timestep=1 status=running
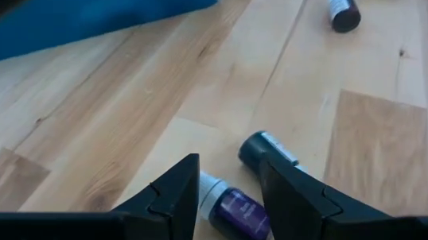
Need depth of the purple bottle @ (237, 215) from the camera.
0.099 m.
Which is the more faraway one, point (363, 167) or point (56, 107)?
Point (56, 107).
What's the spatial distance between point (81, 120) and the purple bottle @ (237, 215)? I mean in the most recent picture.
0.113 m.
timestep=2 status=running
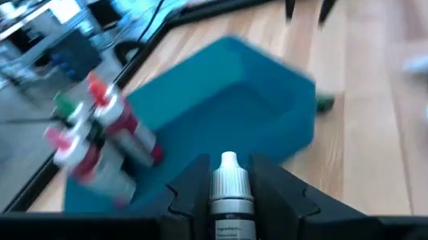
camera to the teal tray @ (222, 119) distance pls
0.338 m.
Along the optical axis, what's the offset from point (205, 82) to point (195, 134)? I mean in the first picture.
-0.025 m.
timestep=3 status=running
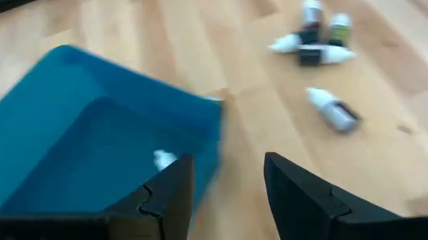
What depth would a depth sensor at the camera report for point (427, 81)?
0.228 m.
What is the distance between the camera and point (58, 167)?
0.247 m.
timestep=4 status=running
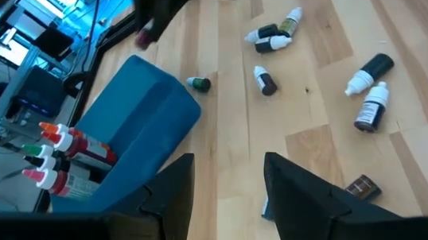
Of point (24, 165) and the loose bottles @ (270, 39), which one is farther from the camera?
Point (24, 165).
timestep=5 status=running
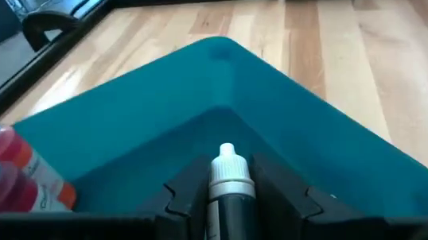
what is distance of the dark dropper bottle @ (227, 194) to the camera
0.086 m.
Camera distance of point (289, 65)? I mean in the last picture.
0.282 m.
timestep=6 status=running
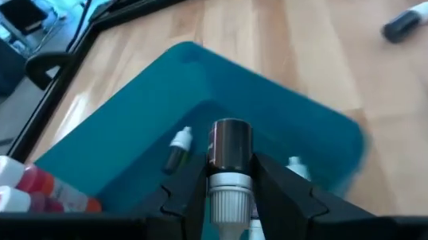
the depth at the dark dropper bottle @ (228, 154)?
0.098 m.
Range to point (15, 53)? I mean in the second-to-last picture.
2.399 m.
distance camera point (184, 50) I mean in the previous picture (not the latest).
0.207 m.
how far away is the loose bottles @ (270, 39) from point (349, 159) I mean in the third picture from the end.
0.186 m.
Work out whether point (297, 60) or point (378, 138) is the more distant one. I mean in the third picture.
Point (297, 60).
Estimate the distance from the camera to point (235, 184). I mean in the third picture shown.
0.212 m.
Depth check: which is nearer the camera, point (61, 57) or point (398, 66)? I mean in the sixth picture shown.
Point (398, 66).
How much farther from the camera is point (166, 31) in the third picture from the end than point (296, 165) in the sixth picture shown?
0.396 m.
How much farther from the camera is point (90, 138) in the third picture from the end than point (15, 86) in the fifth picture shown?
0.129 m.
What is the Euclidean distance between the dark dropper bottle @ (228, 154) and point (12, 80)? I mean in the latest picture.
3.475 m.
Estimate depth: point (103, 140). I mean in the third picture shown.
0.253 m.
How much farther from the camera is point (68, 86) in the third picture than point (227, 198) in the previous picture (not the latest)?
0.172 m.
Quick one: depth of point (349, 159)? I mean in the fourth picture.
0.233 m.
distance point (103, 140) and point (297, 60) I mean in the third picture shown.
0.210 m.
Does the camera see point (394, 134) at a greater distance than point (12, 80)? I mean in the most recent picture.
Nope.
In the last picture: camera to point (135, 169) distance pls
0.256 m.
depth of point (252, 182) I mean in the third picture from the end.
0.276 m.
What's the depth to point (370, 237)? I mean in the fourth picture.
0.048 m.
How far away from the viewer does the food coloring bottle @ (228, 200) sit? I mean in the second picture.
0.089 m.
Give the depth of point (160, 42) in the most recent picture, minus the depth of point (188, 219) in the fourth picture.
0.302 m.
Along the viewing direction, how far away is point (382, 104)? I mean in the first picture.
0.151 m.
